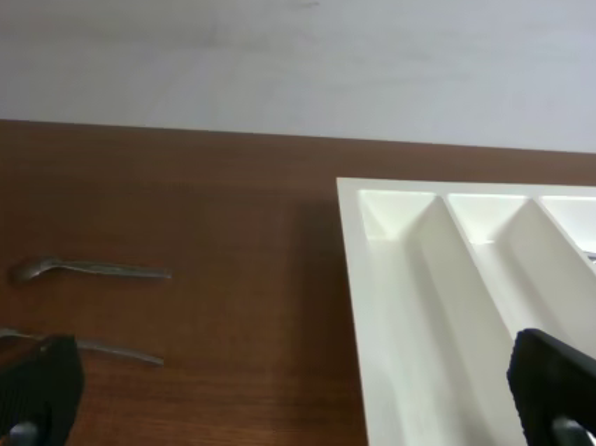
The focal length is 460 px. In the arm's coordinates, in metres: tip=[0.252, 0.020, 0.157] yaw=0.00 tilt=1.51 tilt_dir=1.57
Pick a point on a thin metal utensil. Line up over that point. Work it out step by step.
Thin metal utensil: pixel (0, 333)
Going straight down, the gripper lands: below the image
Offset right in the image: about -0.200 m
Offset up in the image: about 0.154 m
Image right, in the arm's axes = (cos(yaw), sin(yaw)) = (cos(0.00), sin(0.00)) = (1.000, 0.000)
Image up, in the arm's axes = (-sin(yaw), cos(yaw)) = (0.000, 1.000)
Move = offset right * image right + offset up * image up = -0.200 * (1.000, 0.000) + 0.154 * (0.000, 1.000) = (-0.200, 0.154) m
Goal = tip + move = (0.252, 0.020) + (-0.200, 0.154) = (0.052, 0.174) m
Length of the move = sqrt((-0.200)^2 + 0.154^2) = 0.252 m
Lined up already (within 0.02 m)? 0.252 >= 0.02, so no
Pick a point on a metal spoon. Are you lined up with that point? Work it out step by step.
Metal spoon: pixel (32, 266)
Going straight down, the gripper lands: below the image
Offset right in the image: about -0.214 m
Offset up in the image: about 0.226 m
Image right, in the arm's axes = (cos(yaw), sin(yaw)) = (cos(0.00), sin(0.00)) = (1.000, 0.000)
Image up, in the arm's axes = (-sin(yaw), cos(yaw)) = (0.000, 1.000)
Move = offset right * image right + offset up * image up = -0.214 * (1.000, 0.000) + 0.226 * (0.000, 1.000) = (-0.214, 0.226) m
Goal = tip + move = (0.252, 0.020) + (-0.214, 0.226) = (0.038, 0.246) m
Length of the move = sqrt((-0.214)^2 + 0.226^2) = 0.311 m
Lined up (within 0.02 m)? 0.311 >= 0.02, so no
